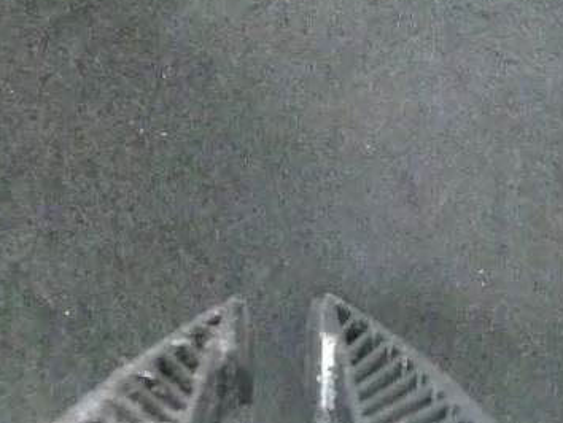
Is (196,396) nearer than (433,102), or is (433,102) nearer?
(196,396)

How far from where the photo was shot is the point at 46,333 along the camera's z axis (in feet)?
0.504

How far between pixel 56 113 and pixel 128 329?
52mm

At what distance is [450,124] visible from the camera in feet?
0.604

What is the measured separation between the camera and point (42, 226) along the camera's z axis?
0.159 metres

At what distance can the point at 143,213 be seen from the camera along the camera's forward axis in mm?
164

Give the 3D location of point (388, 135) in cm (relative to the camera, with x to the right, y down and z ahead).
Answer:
(2.7, -1.9, 18.0)

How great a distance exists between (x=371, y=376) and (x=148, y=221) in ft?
0.236

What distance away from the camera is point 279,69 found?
0.179 m

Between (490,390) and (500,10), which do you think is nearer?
(490,390)

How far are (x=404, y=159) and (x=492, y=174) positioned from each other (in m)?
0.023

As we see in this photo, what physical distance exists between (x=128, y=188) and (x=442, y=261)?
7.6 centimetres

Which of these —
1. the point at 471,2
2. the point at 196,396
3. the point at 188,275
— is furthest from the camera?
the point at 471,2

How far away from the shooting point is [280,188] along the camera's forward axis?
17.1 centimetres

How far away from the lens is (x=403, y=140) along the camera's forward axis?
18.0cm

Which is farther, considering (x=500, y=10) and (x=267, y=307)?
(x=500, y=10)

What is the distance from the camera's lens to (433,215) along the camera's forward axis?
0.580 feet

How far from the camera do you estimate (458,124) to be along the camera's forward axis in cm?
18.5

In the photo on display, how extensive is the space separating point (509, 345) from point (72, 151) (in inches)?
4.39

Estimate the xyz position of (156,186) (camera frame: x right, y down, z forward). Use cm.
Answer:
(-2.8, -0.6, 16.6)

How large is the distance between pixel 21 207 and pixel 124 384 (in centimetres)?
6.8

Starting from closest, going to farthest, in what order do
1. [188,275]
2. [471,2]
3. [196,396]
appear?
[196,396]
[188,275]
[471,2]

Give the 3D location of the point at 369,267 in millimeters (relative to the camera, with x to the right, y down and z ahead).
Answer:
(21, 13, 170)
